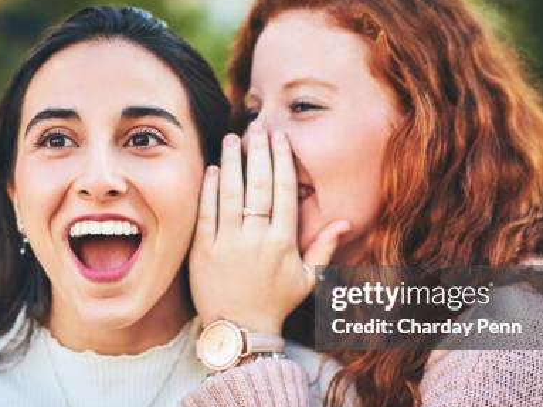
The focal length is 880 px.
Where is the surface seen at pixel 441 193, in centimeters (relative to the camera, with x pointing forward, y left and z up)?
(304, -58, 3)

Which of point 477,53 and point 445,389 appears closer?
point 445,389

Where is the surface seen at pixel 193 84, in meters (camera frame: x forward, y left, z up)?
(2.81, 0.25, 0.38)

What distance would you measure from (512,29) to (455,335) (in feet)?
25.7

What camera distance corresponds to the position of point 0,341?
2.85 m

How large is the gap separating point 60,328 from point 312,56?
122 centimetres

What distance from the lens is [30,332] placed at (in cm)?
282

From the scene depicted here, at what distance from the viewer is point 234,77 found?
3.51m

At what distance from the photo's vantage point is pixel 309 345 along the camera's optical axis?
122 inches

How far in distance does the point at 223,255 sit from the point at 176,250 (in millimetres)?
145

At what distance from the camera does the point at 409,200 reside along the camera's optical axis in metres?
2.91

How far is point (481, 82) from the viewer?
10.4 ft

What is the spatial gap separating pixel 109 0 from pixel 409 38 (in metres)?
7.41

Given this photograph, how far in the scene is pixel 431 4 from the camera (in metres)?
3.15

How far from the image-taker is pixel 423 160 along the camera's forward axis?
2.89m

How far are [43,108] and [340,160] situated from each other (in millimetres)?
960

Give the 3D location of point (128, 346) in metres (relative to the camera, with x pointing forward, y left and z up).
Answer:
(2.75, 0.45, -0.45)

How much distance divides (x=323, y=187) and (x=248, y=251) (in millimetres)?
368

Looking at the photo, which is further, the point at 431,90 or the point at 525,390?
the point at 431,90

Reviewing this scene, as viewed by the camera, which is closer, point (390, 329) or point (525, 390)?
point (525, 390)

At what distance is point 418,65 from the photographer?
2.99 m
